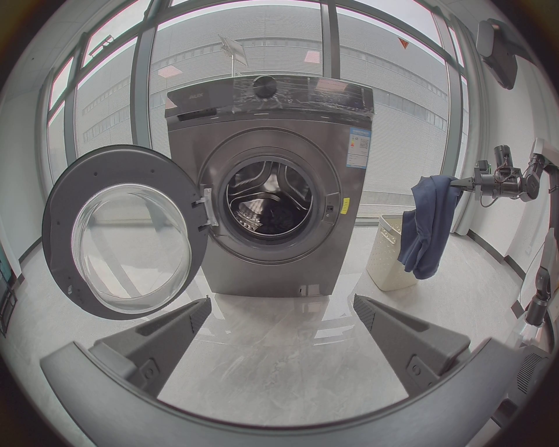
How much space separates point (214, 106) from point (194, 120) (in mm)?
70

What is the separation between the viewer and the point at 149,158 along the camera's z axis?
254 millimetres

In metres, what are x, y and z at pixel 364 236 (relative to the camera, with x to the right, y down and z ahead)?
(0.719, 0.116, 1.181)

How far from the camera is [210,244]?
1.705 feet

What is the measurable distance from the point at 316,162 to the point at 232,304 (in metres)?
0.68

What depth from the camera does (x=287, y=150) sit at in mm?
383

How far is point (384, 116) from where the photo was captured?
0.94 meters

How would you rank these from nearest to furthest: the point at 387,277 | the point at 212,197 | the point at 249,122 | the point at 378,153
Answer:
the point at 249,122
the point at 212,197
the point at 387,277
the point at 378,153

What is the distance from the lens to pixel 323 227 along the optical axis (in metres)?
0.49

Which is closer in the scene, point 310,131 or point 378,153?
point 310,131

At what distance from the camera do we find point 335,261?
1.846ft

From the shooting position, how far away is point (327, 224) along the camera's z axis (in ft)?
1.59

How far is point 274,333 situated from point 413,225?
642 mm

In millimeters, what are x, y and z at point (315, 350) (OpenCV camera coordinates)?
(136, 487, 461)

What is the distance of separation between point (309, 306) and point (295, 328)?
0.418 ft

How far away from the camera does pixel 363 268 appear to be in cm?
84.6

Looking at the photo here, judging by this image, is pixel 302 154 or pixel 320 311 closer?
pixel 302 154

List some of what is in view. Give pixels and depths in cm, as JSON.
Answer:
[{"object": "drum", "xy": [271, 213], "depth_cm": 65.3}]
